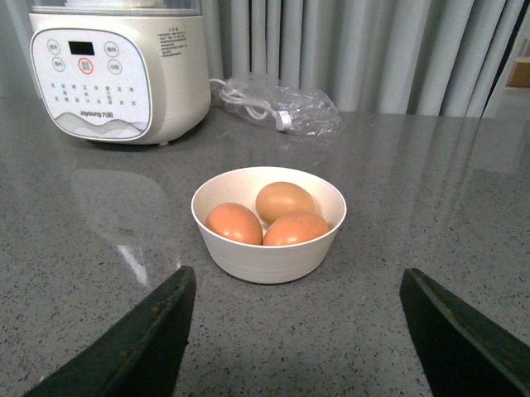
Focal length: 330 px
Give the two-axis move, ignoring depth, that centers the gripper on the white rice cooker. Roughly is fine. Adjust 177 mm left and 17 mm up.
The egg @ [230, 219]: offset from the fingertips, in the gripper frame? In the end effector's own frame, reaching the egg @ [230, 219] takes a move of 34 mm left, 62 mm down and 128 mm forward.
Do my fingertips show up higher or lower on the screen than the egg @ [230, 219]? In the image, the fingertips appear lower than the egg @ [230, 219].
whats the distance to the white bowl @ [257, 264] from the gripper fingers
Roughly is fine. approx 120 mm
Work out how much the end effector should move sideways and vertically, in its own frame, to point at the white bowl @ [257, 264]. The gripper should go 14 mm left and 75 mm down.
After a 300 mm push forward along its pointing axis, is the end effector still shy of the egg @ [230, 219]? No
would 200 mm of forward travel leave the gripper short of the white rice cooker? Yes
